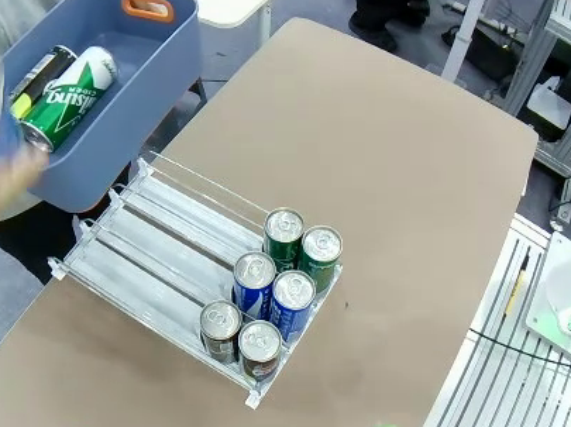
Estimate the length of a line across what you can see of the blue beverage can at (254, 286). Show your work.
True size ≈ 4.4 cm
Endpoints: (234, 286), (271, 286)
Size in pixels = 271 − 234 = 37 px
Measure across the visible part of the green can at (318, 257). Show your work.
True size ≈ 4.4 cm
Endpoints: (302, 252), (335, 263)
Size in pixels = √((335 − 302)² + (263 − 252)²) = 35 px
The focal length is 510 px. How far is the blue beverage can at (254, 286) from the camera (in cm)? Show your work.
Depth = focal length × true size ÷ size in pixels = 510 × 4.4 ÷ 37 = 60.6 cm
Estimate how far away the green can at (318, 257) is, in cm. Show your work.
Depth = focal length × true size ÷ size in pixels = 510 × 4.4 ÷ 35 = 64.1 cm
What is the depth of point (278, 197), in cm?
82.3
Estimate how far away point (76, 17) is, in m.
0.59
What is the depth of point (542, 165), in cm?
195.8
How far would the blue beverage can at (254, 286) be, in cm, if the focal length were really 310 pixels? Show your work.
Depth = focal length × true size ÷ size in pixels = 310 × 4.4 ÷ 37 = 36.9 cm
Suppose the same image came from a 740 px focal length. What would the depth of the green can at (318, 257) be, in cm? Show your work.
Depth = focal length × true size ÷ size in pixels = 740 × 4.4 ÷ 35 = 93.0 cm
